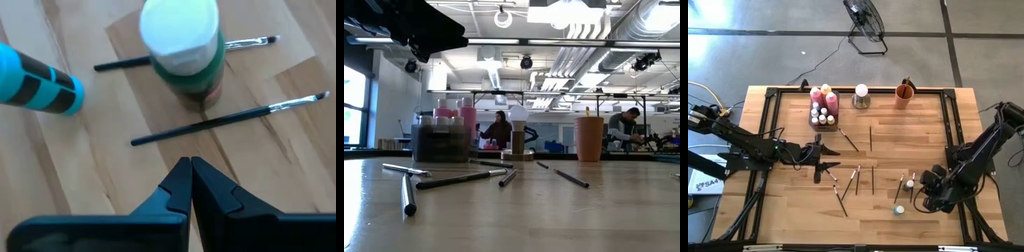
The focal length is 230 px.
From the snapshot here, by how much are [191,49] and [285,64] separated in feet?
0.38

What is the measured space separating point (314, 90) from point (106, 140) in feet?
0.52

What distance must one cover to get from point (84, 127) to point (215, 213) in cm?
15.0

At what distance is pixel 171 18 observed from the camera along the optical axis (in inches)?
2.98

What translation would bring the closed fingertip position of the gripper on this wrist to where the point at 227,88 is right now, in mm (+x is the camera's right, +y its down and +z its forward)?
(32, -46, 58)

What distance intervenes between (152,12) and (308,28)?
0.449ft

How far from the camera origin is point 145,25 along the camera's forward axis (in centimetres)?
7.7

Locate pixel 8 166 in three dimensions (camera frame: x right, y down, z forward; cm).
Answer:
(-14.2, 3.6, 20.2)

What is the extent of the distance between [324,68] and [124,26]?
0.15m

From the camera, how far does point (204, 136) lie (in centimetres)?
16.8

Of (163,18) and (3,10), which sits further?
(3,10)

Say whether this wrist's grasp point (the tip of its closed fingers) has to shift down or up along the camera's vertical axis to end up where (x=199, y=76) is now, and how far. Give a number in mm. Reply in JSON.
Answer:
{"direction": "up", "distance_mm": 39}

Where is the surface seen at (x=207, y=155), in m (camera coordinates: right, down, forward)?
(0.029, 0.022, 0.167)

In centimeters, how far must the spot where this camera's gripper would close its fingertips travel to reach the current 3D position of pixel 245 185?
7.0

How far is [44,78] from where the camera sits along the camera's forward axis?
14.6 centimetres

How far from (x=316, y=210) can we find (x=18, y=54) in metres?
0.21

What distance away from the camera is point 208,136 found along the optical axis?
0.17 metres

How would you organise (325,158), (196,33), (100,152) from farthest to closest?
(100,152) > (325,158) > (196,33)

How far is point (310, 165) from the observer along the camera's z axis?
152 mm

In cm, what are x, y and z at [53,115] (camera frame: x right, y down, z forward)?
(-9.8, -0.9, 19.6)

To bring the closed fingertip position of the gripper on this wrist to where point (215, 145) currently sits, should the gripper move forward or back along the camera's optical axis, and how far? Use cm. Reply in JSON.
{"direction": "forward", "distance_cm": 5.7}

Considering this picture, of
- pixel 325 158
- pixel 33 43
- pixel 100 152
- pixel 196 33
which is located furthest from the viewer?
pixel 33 43

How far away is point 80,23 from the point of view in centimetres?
19.8

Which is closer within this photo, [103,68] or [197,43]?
[197,43]

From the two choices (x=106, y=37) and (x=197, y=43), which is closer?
(x=197, y=43)

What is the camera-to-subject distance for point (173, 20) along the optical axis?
76mm

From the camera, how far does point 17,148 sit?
0.661ft
